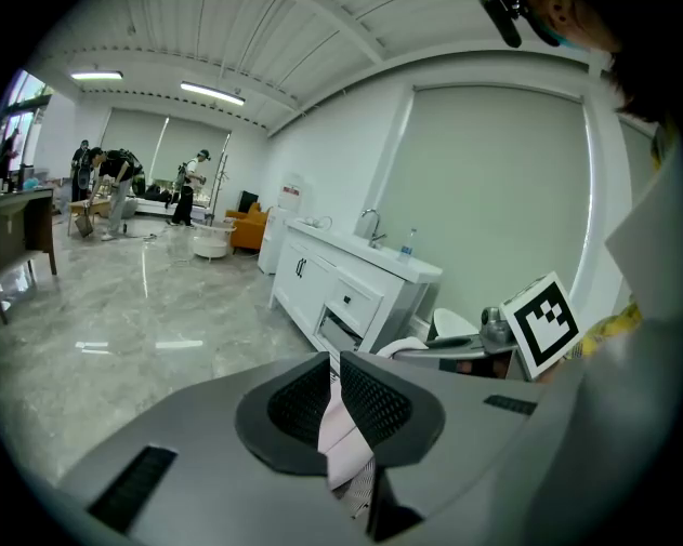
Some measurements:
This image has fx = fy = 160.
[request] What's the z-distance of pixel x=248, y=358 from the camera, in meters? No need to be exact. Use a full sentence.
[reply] Pixel x=248, y=358 sits 0.81 meters from the camera.
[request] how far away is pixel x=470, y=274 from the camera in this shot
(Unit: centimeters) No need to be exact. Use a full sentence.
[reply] The z-distance from the camera to pixel x=470, y=274 is 89 centimeters.
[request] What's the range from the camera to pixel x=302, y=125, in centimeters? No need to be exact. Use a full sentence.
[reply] Measured from the camera, pixel x=302, y=125 is 225 centimeters away.
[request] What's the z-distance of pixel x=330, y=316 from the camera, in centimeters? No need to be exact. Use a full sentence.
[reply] From the viewpoint of this photo, pixel x=330, y=316 is 89 centimeters away.
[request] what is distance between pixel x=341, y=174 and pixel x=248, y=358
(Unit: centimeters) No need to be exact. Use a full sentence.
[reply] Pixel x=341, y=174 and pixel x=248, y=358 are 173 centimeters apart.
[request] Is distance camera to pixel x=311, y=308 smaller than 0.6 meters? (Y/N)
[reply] N
